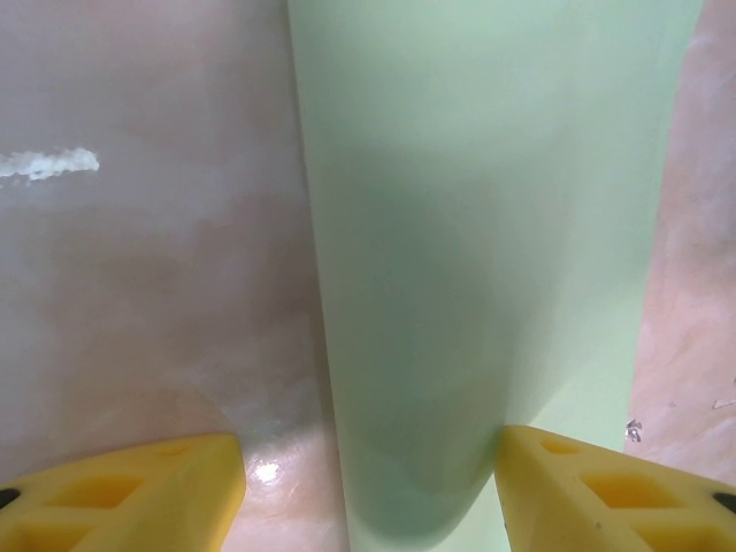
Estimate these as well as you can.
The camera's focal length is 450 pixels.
Work out how much the end effector should move sideways and vertically to point at the thin mint-green paper sheet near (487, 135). (in metres)
right: 0.021 metres and up: 0.060 metres
Along the direction of approach, how far does the thin mint-green paper sheet lie ahead of the tips in metres?
0.014 metres
